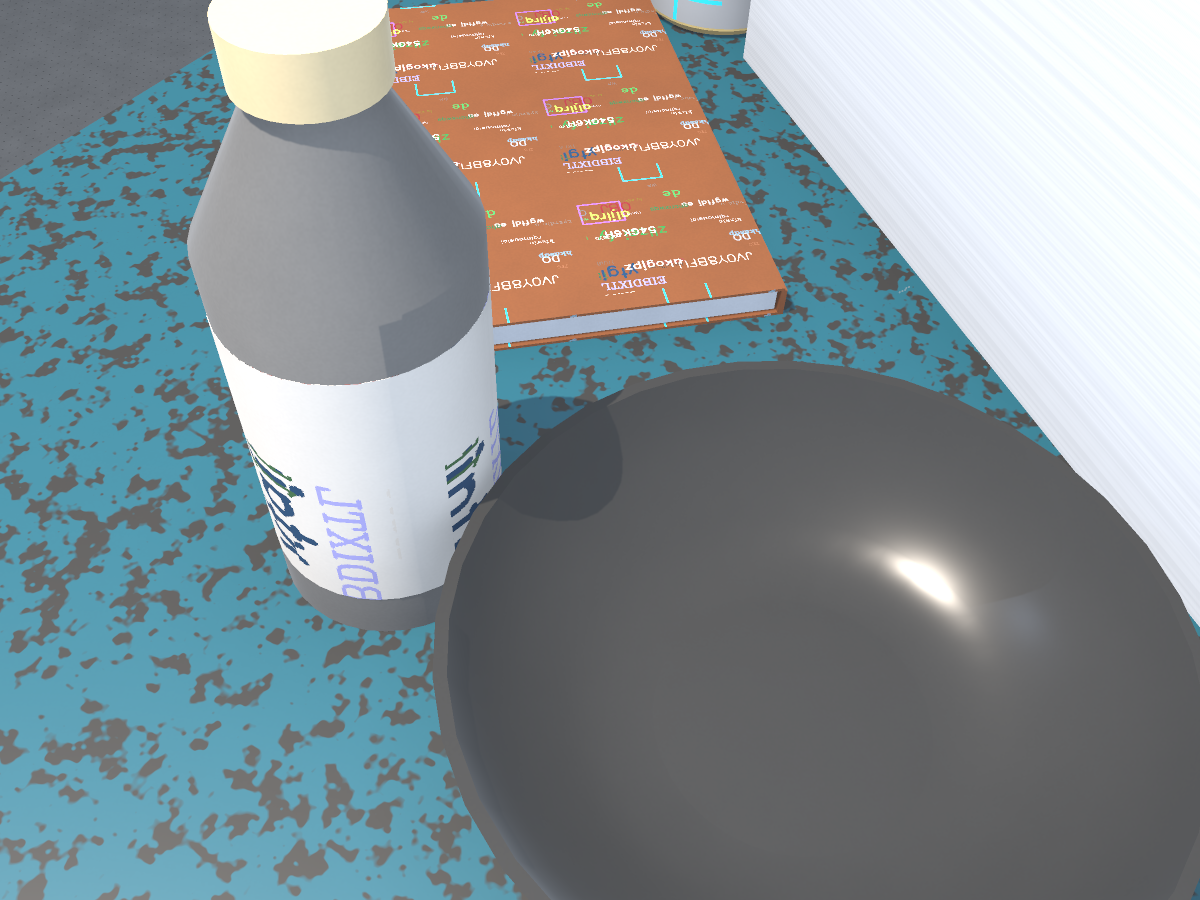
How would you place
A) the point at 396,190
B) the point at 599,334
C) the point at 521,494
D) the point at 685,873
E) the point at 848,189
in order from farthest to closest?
1. the point at 848,189
2. the point at 599,334
3. the point at 521,494
4. the point at 685,873
5. the point at 396,190

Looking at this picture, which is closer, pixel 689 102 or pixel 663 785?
pixel 663 785

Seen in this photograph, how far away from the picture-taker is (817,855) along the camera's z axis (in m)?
0.253

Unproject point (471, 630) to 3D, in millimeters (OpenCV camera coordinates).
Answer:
(-29, 40, 254)

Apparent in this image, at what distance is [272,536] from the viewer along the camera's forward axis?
1.014ft

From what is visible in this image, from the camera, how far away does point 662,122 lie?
1.382 feet

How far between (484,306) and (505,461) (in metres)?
0.098

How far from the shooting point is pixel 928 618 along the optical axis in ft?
0.956

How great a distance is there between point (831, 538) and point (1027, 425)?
0.085 metres

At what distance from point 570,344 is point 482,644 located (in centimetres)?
13.1

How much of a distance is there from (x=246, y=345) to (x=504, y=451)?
121mm

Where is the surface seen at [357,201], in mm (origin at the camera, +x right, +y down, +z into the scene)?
(-43, -44, 203)

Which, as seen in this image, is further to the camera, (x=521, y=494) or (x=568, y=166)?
(x=568, y=166)

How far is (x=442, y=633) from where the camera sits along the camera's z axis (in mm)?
242

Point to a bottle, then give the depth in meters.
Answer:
[347,308], 0.209 meters

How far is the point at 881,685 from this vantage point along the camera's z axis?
28.0cm

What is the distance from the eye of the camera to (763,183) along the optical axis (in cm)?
41.8

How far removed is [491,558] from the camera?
0.265 m
